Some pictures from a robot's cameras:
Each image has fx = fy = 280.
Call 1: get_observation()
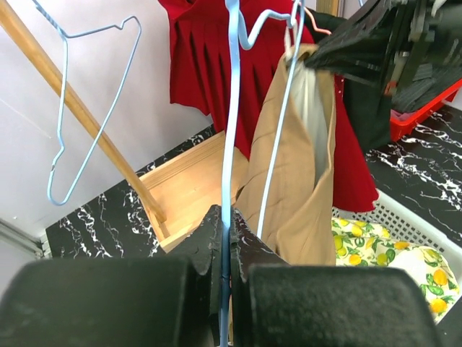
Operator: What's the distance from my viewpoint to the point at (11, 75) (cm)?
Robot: 55
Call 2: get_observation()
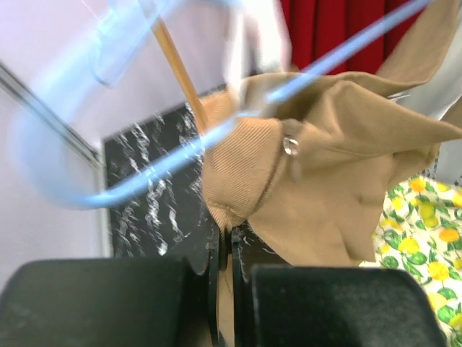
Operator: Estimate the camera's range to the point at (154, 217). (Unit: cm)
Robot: 61
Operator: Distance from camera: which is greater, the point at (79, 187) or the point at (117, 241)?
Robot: point at (79, 187)
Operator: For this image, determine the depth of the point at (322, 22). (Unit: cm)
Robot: 46
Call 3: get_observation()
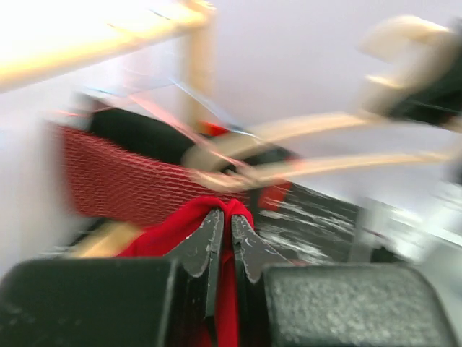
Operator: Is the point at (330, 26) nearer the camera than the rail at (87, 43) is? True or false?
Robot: false
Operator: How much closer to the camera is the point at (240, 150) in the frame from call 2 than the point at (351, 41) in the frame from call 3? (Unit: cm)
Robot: 61
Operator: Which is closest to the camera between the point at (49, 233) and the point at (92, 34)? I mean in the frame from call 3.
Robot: point at (92, 34)
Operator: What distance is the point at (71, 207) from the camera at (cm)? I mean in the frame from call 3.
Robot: 71
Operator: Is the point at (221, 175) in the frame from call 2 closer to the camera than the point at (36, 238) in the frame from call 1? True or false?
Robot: true
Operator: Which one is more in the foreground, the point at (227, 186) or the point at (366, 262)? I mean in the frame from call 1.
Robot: point at (227, 186)
